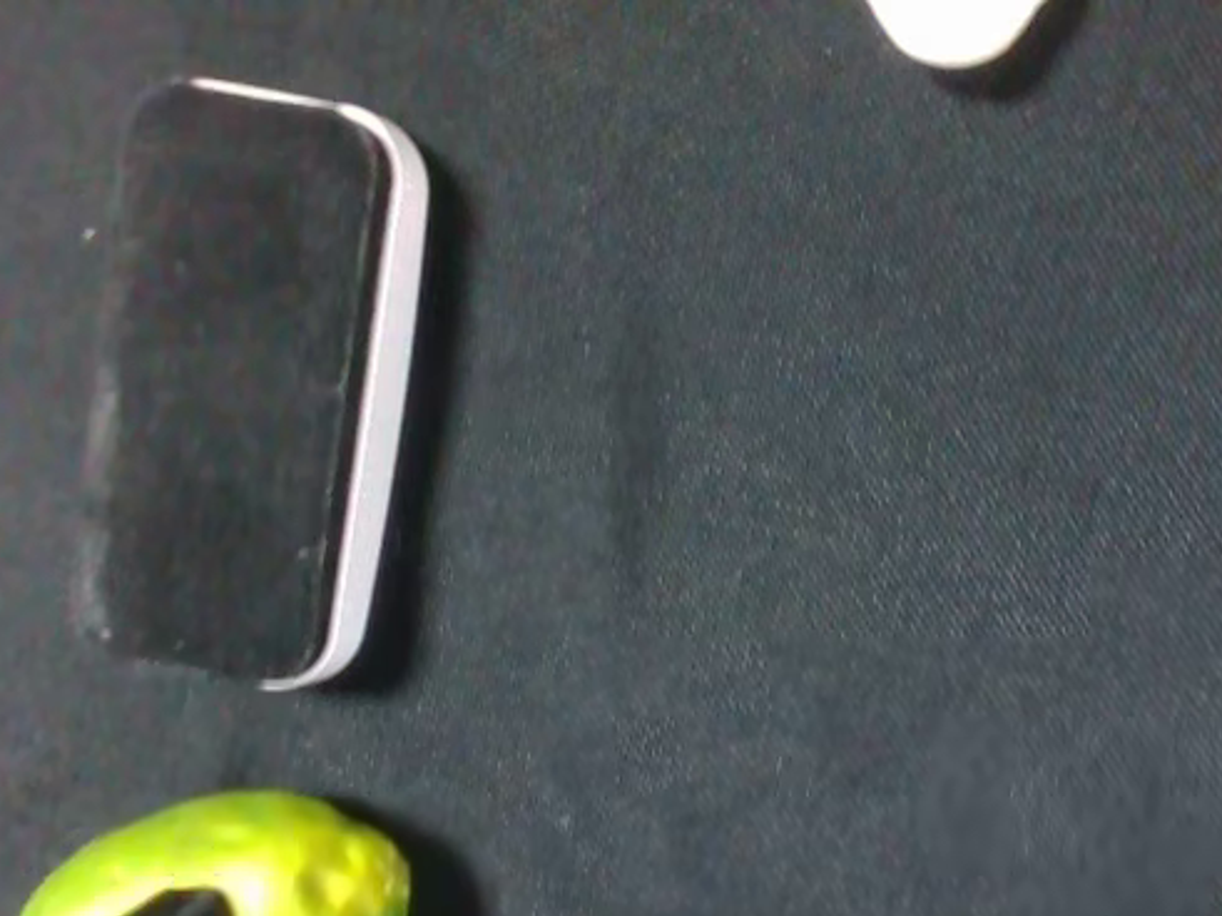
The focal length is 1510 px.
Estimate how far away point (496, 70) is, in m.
0.344
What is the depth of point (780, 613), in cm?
35.5
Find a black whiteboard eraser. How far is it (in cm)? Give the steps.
Location: (247, 411)
Endpoints: (219, 674), (286, 92)
Span in the image = sqrt((286 - 219)**2 + (674 - 92)**2) = 586 px
Actual span ~ 12.4 cm
Distance = focal length * actual span / span in the image = 1510 * 12.4 / 586 = 32.0 cm
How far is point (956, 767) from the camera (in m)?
0.357
